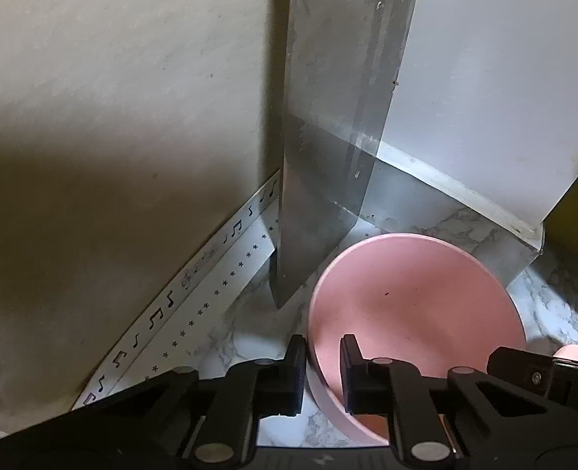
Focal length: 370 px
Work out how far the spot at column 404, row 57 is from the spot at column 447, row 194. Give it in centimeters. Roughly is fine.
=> 9
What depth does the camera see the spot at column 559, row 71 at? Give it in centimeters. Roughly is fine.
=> 13
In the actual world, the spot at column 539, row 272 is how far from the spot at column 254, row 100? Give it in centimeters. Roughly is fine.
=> 26
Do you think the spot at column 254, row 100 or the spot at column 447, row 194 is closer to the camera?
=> spot at column 254, row 100
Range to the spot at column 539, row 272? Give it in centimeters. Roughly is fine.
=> 25
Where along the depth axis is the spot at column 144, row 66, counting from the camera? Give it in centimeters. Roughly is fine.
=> 8
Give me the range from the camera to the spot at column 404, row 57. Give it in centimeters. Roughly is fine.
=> 18
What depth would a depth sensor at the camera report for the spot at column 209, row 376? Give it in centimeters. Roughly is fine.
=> 19
